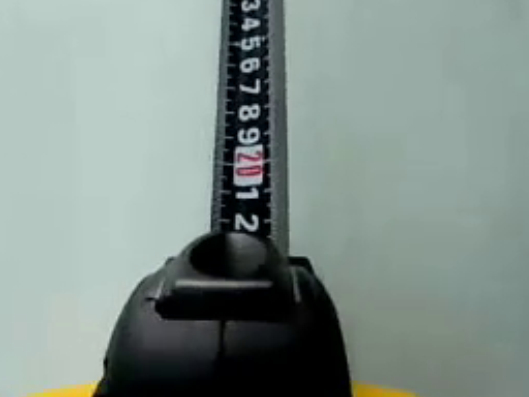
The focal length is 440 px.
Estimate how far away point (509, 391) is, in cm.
12.6
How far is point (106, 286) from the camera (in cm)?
14.1
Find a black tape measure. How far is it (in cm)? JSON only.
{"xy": [246, 160], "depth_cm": 14.7}
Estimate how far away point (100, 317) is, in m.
0.14
